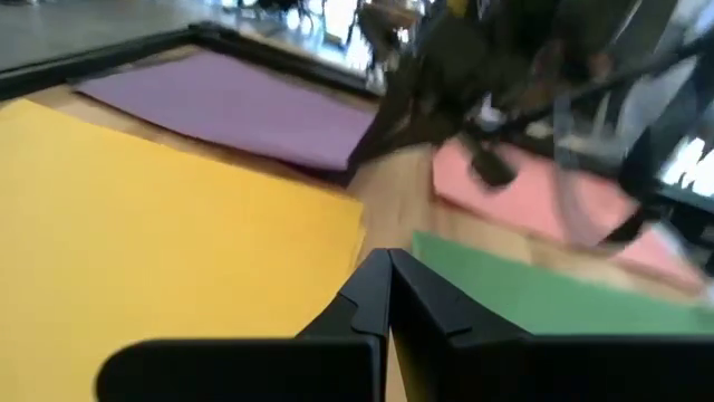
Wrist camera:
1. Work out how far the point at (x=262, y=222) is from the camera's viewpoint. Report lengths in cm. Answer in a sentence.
The z-distance from the camera to the point at (x=262, y=222) is 27.4 cm.
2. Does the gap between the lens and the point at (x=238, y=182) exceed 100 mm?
Yep.
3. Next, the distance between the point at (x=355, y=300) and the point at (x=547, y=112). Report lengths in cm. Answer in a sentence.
The Euclidean distance from the point at (x=355, y=300) to the point at (x=547, y=112) measures 55.0 cm.
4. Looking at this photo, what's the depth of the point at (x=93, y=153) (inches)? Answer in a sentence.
The point at (x=93, y=153) lies at roughly 11.1 in from the camera.
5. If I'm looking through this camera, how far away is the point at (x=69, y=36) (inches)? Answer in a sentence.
The range from the camera to the point at (x=69, y=36) is 97.0 in.
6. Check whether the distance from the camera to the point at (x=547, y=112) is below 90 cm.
Yep.
